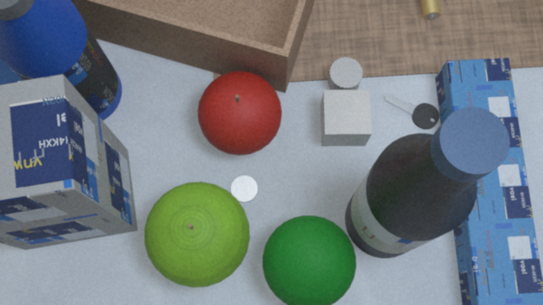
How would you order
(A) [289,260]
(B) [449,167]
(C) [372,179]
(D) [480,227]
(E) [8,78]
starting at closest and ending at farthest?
1. (B) [449,167]
2. (C) [372,179]
3. (A) [289,260]
4. (D) [480,227]
5. (E) [8,78]

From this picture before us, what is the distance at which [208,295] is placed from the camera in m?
0.49

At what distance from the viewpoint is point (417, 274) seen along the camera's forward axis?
0.49 metres

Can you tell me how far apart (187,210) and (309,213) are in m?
0.11

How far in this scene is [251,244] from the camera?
0.49 m

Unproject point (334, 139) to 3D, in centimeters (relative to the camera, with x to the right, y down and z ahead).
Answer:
(4.9, -1.0, 49.5)

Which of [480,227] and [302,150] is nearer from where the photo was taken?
[480,227]

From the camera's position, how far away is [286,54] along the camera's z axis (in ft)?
1.48

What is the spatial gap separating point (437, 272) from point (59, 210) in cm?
28.0

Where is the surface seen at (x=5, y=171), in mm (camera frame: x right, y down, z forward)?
(-140, 10, 338)

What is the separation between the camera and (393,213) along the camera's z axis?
35.5cm

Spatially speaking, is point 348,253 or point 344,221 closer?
point 348,253

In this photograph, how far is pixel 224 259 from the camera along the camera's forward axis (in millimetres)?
435

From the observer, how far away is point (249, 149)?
476mm

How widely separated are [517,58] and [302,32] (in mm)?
180

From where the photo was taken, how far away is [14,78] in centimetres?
49.3

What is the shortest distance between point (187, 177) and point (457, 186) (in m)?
0.26
